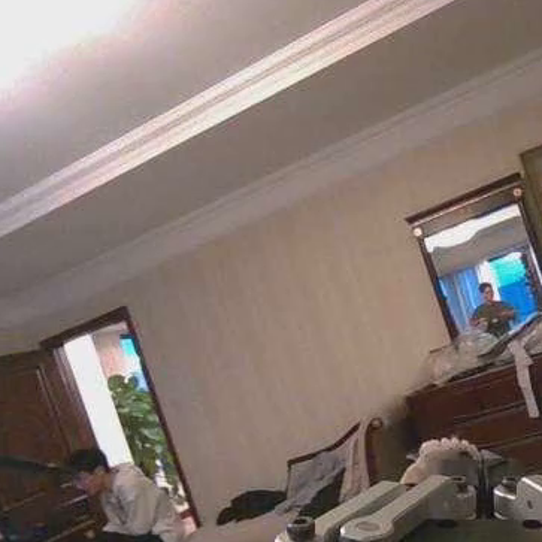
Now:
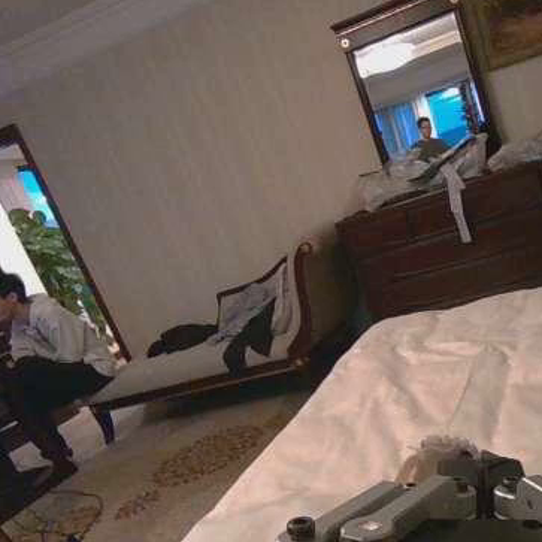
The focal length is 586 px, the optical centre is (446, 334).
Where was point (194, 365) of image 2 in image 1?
[262, 535]
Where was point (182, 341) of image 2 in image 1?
[252, 508]
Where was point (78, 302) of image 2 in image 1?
[157, 461]
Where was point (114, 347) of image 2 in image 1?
[185, 508]
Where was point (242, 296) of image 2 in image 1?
[312, 464]
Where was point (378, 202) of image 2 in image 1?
[447, 376]
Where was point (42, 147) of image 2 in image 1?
[145, 323]
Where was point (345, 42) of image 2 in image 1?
[418, 231]
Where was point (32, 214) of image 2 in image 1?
[127, 379]
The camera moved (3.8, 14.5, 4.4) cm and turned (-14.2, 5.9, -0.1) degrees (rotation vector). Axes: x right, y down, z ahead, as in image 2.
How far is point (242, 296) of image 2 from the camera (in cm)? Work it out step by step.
In image 1: (312, 464)
Lens distortion: small
Without the rotation = (312, 464) rotated by (14.2, -5.9, 0.1) degrees = (250, 318)
Shift in y = 318 - 296 = 22 px
Pixels from centre = 318 - 334 = -16 px
Depth = (focal length × move down - pixels from centre × move ahead) / shift = (586 × 14.5 - (-16) × 4.4) / 22 = (8497 - (-70.4)) / 22 = 8567.4 / 22 = 389.4 cm
